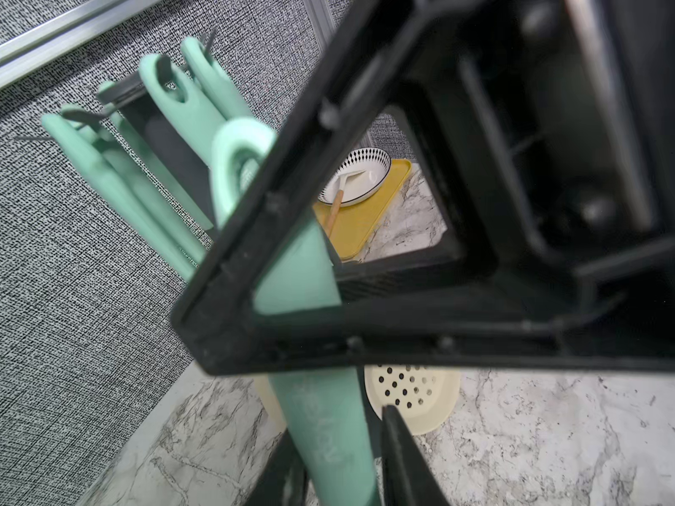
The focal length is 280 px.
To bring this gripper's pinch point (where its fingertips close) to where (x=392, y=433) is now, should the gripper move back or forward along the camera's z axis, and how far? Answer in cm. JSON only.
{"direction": "back", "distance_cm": 1.8}

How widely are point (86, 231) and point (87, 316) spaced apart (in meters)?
0.136

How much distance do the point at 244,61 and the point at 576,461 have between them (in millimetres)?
747

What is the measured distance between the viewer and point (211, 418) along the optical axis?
0.467m

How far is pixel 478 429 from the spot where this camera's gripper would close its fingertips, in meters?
0.315

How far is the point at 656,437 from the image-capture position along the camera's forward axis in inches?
10.61

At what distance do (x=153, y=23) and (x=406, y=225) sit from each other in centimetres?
52.5

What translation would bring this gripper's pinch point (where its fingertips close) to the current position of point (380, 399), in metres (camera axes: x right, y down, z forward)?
(0.039, 0.076, 0.168)

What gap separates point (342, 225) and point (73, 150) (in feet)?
1.685

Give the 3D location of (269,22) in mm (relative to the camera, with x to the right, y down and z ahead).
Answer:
(-135, -434, 576)

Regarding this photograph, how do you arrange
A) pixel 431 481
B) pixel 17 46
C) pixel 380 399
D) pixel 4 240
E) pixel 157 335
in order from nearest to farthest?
pixel 431 481 → pixel 380 399 → pixel 17 46 → pixel 4 240 → pixel 157 335

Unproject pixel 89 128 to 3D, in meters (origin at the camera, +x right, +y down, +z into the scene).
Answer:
(-0.120, -0.056, 0.139)

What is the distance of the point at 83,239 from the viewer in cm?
45.8

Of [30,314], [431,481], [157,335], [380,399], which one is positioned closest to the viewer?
[431,481]

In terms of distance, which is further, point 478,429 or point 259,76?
point 259,76

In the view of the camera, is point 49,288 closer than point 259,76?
Yes

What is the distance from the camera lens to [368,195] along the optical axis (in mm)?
646

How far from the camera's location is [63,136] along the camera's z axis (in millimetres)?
126

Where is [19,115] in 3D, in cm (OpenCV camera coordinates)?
(-42.2, -17.1, 38.5)

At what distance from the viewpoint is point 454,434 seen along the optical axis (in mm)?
331

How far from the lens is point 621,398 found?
0.969 ft

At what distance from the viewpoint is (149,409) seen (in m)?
0.519

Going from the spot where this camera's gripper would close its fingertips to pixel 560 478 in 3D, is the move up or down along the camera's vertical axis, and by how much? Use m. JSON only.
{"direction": "down", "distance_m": 0.160}

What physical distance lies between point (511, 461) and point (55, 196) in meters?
0.685

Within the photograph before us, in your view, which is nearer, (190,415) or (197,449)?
(197,449)

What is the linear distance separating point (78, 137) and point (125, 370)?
56.6cm

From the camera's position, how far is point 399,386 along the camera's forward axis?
0.890 feet
